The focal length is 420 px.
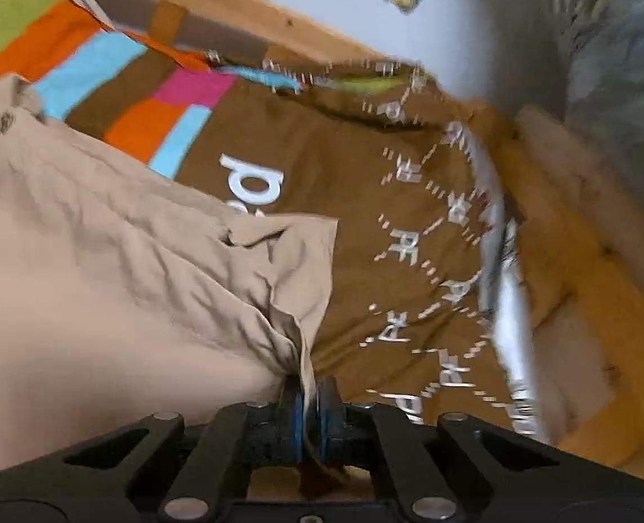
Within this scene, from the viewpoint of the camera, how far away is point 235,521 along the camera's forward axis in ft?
0.169

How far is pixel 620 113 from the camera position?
0.313 m

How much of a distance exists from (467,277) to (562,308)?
123 mm

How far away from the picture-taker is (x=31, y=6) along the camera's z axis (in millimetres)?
410

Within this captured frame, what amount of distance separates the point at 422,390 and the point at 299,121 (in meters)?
0.358

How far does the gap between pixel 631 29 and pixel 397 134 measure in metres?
0.305

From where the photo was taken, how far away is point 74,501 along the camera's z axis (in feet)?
0.159

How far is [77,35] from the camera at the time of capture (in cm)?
46.7

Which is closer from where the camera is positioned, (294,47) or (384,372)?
(384,372)

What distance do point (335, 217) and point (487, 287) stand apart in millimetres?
169

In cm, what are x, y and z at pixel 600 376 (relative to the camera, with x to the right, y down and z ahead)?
(26.0, 10.3, 32.0)

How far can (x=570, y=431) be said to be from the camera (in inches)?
12.49

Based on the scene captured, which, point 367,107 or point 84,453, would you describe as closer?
point 84,453

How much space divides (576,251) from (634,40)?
0.753ft

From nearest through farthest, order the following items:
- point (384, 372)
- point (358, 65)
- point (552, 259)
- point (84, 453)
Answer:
1. point (84, 453)
2. point (384, 372)
3. point (552, 259)
4. point (358, 65)

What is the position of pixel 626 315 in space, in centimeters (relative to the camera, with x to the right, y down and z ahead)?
(26.6, 4.3, 29.7)

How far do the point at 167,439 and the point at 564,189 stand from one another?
528 millimetres

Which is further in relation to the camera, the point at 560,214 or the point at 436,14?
the point at 436,14

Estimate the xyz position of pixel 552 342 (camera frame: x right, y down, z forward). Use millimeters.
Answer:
(247, 84, 398)

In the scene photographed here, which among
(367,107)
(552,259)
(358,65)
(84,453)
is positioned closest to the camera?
(84,453)

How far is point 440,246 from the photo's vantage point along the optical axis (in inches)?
15.99

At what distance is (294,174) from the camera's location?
45.3cm

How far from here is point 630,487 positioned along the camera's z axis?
0.049 meters
